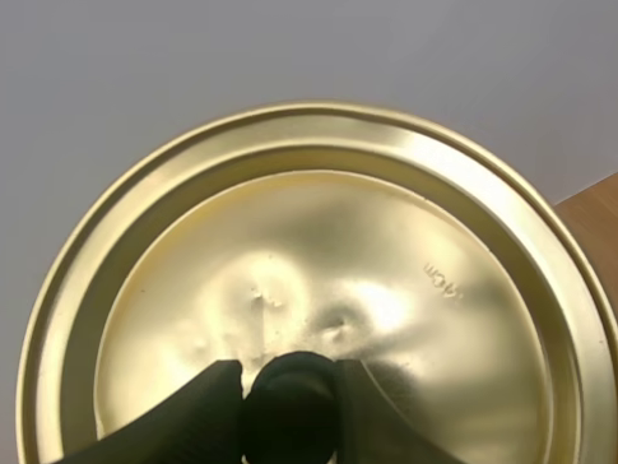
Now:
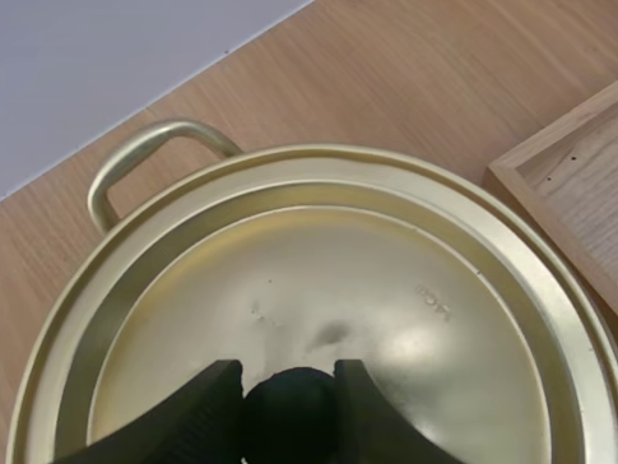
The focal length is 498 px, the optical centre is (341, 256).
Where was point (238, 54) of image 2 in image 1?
hidden
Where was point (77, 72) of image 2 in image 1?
hidden
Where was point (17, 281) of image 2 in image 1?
hidden
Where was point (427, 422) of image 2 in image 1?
out of view
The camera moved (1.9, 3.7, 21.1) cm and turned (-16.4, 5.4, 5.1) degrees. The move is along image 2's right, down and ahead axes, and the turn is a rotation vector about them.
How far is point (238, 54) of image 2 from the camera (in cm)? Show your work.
In image 1: hidden, so can't triangulate
Estimated depth: about 27.8 cm
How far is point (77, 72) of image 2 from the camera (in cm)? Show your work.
In image 1: hidden, so can't triangulate
Estimated depth: about 23.8 cm
